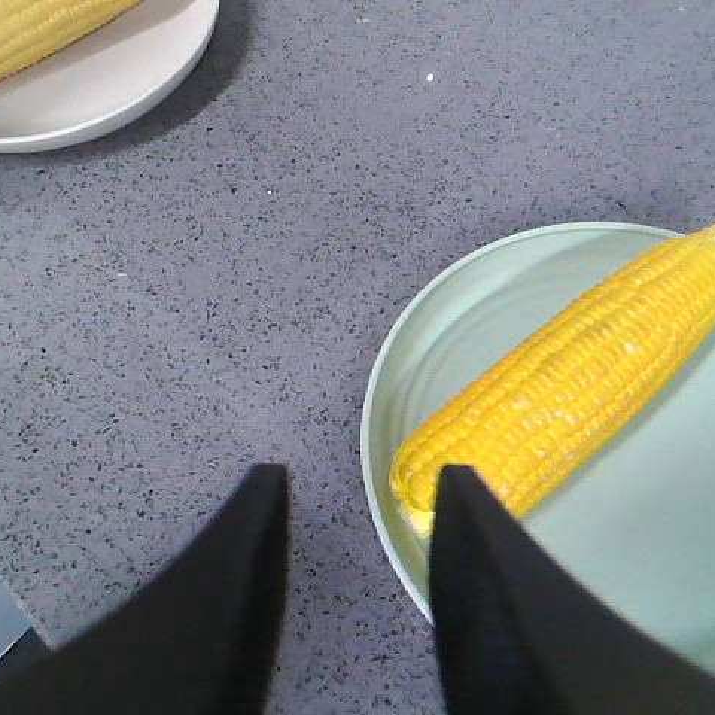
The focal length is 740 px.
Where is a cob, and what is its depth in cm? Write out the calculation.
Position in the image: (559, 395)
Opposite edges: (545, 325), (626, 420)
Size in the image = √((626 - 545)² + (420 - 325)²) = 125 px
Physical size ≈ 4.5 cm
Distance = focal length · physical size / size in the image = 740 · 4.5 / 125 = 26.6 cm
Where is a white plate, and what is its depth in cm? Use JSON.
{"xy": [700, 525], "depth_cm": 27.9}
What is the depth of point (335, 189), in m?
0.36
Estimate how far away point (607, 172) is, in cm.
36.3
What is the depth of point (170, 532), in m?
0.29
